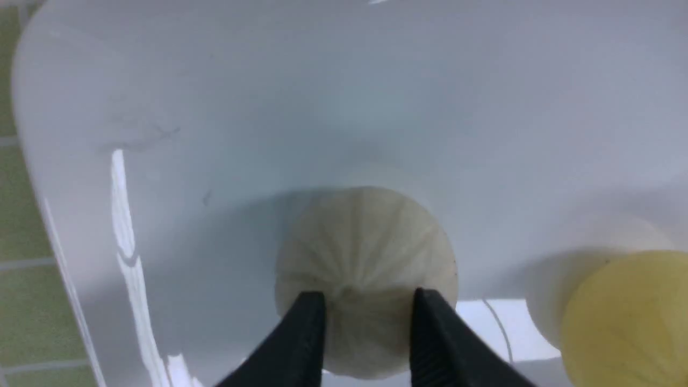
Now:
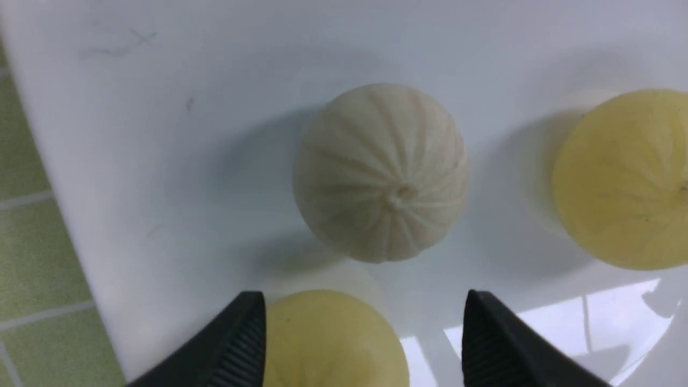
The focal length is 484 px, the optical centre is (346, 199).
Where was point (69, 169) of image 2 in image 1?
[79, 254]
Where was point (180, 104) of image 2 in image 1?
[196, 197]
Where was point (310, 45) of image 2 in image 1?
[333, 156]
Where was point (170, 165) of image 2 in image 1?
[179, 252]
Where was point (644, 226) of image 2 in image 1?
out of view
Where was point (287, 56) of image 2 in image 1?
[308, 164]
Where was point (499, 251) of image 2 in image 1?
hidden
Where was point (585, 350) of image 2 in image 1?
out of view
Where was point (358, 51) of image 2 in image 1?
[382, 167]
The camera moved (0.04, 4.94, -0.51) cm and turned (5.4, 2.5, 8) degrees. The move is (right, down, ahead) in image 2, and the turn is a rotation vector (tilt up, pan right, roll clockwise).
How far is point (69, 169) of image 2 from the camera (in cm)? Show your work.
In image 1: (79, 254)
Lens distortion: small
With the camera's turn undone = (79, 254) rotated by (-5.4, -2.5, -8) degrees = (59, 343)
Parallax in y = 343 − 169 = 174 px
Pixels from centre = 343 − 199 = 144 px
Depth = (focal length × move down − pixels from centre × move ahead) ÷ parallax = (484 × 4.94 − 144 × (-0.51)) ÷ 174 = (2390.96 − (-73.44)) ÷ 174 = 2464.4 ÷ 174 = 14.2 cm
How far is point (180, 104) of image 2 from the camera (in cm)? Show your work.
In image 1: (196, 197)
Lens distortion: small
With the camera's turn undone = (196, 197) rotated by (-5.4, -2.5, -8) degrees = (176, 266)
Parallax in y = 266 − 104 = 162 px
Pixels from centre = 266 − 199 = 67 px
Depth = (focal length × move down − pixels from centre × move ahead) ÷ parallax = (484 × 4.94 − 67 × (-0.51)) ÷ 162 = (2390.96 − (-34.17)) ÷ 162 = 2425.13 ÷ 162 = 15.0 cm
